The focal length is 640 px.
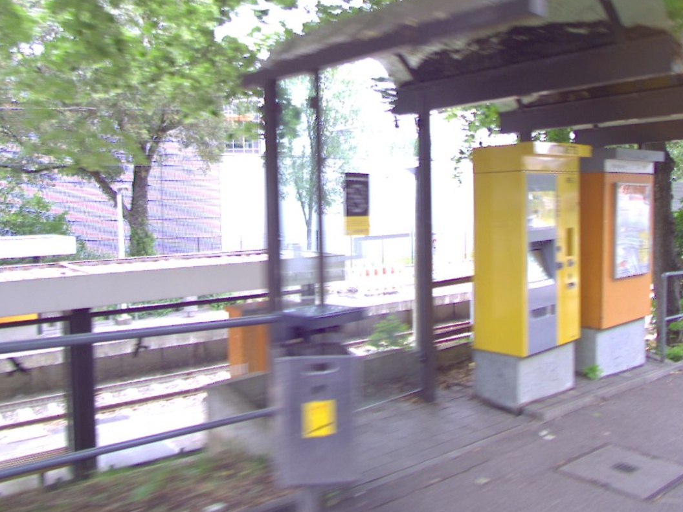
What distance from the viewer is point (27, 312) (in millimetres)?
7507

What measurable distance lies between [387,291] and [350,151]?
715cm

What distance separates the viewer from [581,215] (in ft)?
18.0

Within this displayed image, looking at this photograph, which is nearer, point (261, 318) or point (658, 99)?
point (658, 99)

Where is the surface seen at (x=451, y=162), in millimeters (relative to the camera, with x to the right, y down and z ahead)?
(8110, -6662, 48202)

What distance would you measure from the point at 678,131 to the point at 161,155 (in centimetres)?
2145

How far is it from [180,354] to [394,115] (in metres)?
14.9

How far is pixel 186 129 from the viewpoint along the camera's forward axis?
25.1m

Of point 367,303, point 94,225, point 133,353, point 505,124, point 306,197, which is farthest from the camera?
point 94,225

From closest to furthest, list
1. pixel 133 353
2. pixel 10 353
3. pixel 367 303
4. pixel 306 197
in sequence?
pixel 10 353 → pixel 133 353 → pixel 367 303 → pixel 306 197

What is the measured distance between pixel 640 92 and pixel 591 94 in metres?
0.39

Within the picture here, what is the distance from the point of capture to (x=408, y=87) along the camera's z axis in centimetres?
493

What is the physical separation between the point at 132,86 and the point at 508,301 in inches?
225

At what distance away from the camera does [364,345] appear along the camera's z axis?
20.8 m

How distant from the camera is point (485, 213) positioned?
5123 millimetres

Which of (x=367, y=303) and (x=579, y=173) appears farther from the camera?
(x=367, y=303)

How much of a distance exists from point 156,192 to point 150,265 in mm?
22214

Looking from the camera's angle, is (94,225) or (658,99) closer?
(658,99)

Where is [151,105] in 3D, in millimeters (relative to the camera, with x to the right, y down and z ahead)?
(-2448, -1858, 8045)

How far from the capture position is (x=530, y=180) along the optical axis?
16.1 feet

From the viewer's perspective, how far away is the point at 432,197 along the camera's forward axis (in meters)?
4.95

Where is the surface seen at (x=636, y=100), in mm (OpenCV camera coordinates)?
(2314, -1182, 5233)

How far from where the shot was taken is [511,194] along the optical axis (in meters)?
4.96
